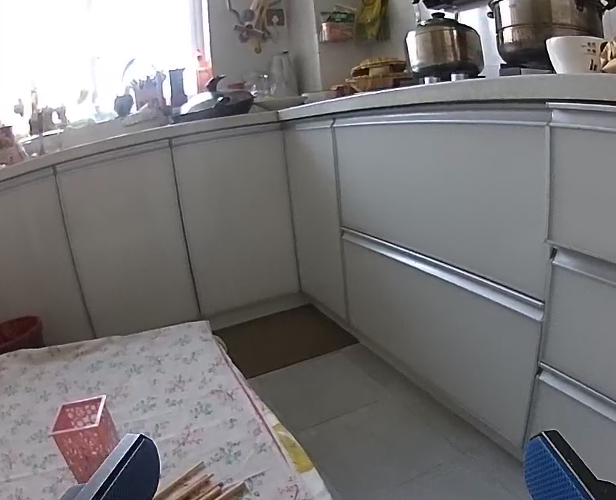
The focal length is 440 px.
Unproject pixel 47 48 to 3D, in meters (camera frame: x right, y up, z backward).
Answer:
(-1.219, 0.977, -1.650)

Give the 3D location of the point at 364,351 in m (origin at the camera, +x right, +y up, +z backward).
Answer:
(0.179, -0.323, -1.373)

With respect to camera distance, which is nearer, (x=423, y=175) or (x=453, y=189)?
(x=453, y=189)

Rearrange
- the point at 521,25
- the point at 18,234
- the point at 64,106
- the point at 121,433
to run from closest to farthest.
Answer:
the point at 121,433 < the point at 521,25 < the point at 18,234 < the point at 64,106

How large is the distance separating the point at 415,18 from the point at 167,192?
1160 millimetres

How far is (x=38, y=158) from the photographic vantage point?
1207 mm

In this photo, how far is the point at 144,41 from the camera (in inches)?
71.63

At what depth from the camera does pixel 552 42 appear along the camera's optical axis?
0.54m

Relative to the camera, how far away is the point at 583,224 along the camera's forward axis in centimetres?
53.9

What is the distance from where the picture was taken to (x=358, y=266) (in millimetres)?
1249

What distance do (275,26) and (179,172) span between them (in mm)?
1006

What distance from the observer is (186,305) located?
1537 millimetres

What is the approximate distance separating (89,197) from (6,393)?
2.474 feet

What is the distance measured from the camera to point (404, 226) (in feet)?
3.25

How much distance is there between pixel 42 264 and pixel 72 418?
97.0 cm

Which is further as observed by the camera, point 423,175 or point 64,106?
point 64,106

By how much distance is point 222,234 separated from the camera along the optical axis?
1.54 meters

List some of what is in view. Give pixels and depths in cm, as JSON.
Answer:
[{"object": "grey floor tiles", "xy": [413, 451], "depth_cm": 90.8}]
